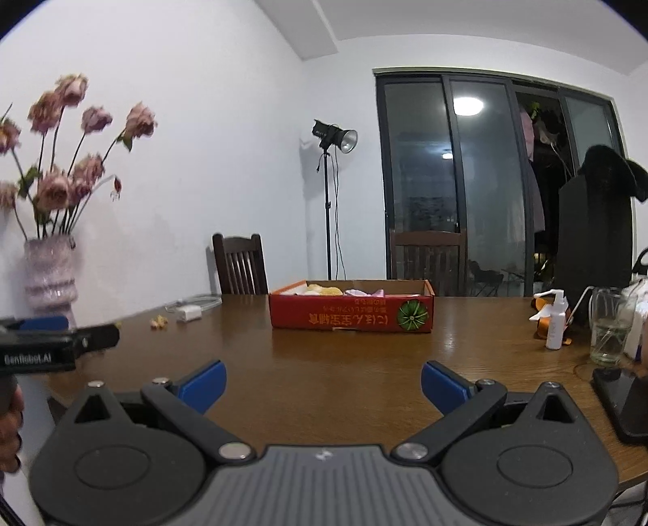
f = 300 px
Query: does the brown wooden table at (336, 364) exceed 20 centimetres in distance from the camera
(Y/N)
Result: Y
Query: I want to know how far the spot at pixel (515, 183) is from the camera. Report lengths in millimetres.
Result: 1924 millimetres
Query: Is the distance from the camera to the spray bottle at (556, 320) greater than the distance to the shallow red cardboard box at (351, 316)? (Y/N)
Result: N
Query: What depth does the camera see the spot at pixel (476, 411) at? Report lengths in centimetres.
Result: 7.1 centimetres
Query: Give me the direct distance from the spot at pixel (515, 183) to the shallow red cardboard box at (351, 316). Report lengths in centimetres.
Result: 217.8 centimetres
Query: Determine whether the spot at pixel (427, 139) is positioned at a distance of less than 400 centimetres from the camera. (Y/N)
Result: Y
